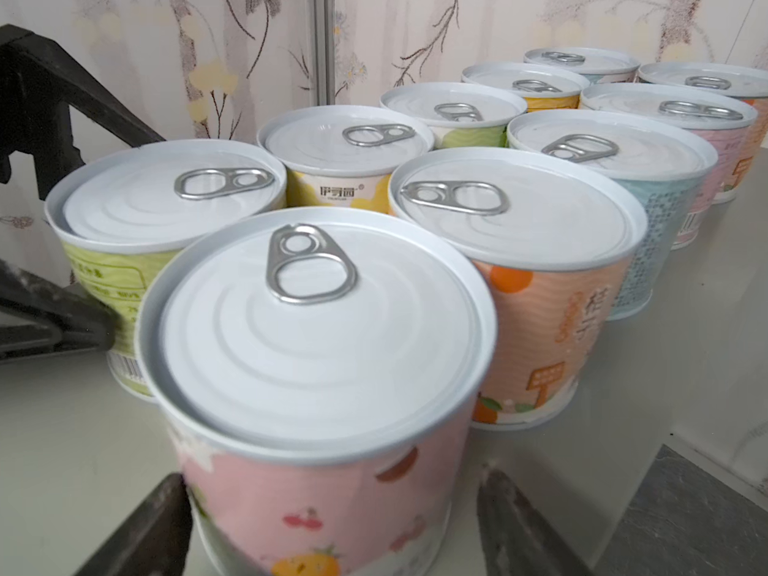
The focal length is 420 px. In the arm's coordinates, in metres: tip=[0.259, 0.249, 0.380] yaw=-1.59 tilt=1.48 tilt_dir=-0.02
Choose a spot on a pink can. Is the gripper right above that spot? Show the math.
Pink can: pixel (319, 320)
Spot straight below the gripper: (328, 499)
Error right in the picture ≈ -0.001 m
Error up in the picture ≈ 0.015 m
Picture right, in the arm's axes = (cos(yaw), sin(yaw)) = (cos(-1.59), sin(-1.59)) = (-0.019, -1.000)
Picture up, in the arm's axes = (-sin(yaw), cos(yaw)) = (1.000, -0.019)
Move = error right * picture right + error up * picture up = -0.001 * (-0.019, -1.000) + 0.015 * (1.000, -0.019) = (0.015, 0.001) m
New position = tip + move = (0.259, 0.249) + (0.015, 0.001) = (0.274, 0.250) m
Distance to move = sqrt(0.015^2 + 0.001^2) = 0.015 m
Lined up (within 0.02 m)? 0.015 < 0.02, so yes
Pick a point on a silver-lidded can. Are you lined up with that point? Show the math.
Silver-lidded can: pixel (139, 203)
Spot straight below the gripper: (328, 499)
Error right in the picture ≈ -0.059 m
Error up in the picture ≈ 0.069 m
Picture right, in the arm's axes = (cos(yaw), sin(yaw)) = (cos(-1.59), sin(-1.59)) = (-0.019, -1.000)
Picture up, in the arm's axes = (-sin(yaw), cos(yaw)) = (1.000, -0.019)
Move = error right * picture right + error up * picture up = -0.059 * (-0.019, -1.000) + 0.069 * (1.000, -0.019) = (0.070, 0.058) m
New position = tip + move = (0.259, 0.249) + (0.070, 0.058) = (0.329, 0.307) m
Distance to move = sqrt(0.070^2 + 0.058^2) = 0.091 m
Lined up (within 0.02 m)? 0.091 >= 0.02, so no
